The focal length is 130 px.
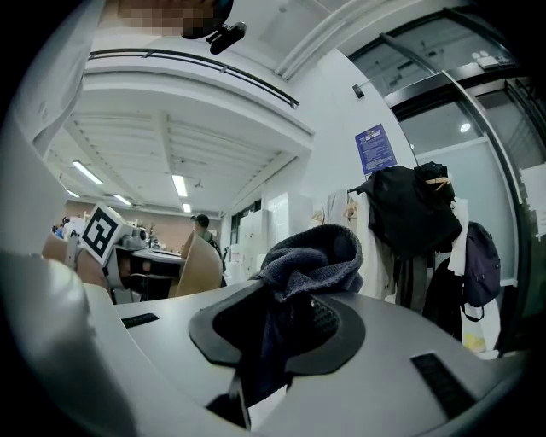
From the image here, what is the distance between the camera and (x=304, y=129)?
153.2 centimetres

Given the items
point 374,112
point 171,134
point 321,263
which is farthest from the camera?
point 171,134

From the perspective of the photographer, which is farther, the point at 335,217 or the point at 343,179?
the point at 343,179

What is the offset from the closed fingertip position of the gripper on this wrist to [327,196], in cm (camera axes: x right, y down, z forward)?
(42.1, -23.0, 96.7)

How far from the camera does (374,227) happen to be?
1.994 ft

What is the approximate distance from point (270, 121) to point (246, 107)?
0.314 meters

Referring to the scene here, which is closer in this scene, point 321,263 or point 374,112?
point 321,263

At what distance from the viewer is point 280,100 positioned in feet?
4.173

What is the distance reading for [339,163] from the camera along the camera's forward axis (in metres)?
1.214

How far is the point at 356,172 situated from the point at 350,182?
0.104 metres

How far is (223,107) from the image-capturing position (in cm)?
96.5

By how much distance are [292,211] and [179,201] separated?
439.2 cm

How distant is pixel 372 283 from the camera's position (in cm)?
56.3

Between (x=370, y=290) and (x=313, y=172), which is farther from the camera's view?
(x=313, y=172)

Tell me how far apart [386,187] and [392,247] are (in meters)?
0.325

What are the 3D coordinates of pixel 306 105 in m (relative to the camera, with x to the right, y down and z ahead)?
(0.459, -1.885, 1.748)

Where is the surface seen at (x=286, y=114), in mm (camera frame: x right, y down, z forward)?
(82, -1243, 1324)

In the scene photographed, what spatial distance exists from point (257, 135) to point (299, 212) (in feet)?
3.384

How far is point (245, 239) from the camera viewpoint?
6.278ft

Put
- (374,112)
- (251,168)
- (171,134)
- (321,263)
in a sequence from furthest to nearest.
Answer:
(251,168), (171,134), (374,112), (321,263)

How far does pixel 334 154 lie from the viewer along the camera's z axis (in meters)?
1.272

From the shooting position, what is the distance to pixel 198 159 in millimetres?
2054

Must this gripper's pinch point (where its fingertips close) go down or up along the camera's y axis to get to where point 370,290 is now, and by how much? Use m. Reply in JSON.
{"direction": "down", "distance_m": 0.349}

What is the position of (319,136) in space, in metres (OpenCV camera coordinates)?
(0.525, -1.062, 1.488)

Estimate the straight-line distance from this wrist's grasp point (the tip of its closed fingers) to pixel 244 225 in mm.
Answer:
1992

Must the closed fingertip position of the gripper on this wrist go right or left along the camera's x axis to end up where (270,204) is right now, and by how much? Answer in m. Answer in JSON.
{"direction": "left", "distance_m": 0.099}

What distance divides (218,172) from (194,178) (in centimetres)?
52.6
